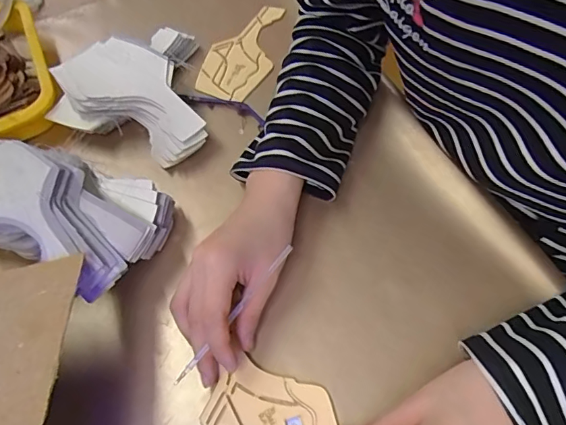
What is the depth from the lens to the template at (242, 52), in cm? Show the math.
Edge pixels: (285, 9), (206, 94)
Real size across the view ≈ 13.9 cm
Size in pixels = sqrt((285 - 206)^2 + (94 - 9)^2) = 116 px
Focal length ≈ 470 px
Distance from the camera = focal length * real size / size in pixels = 470 * 13.9 / 116 = 56.3 cm
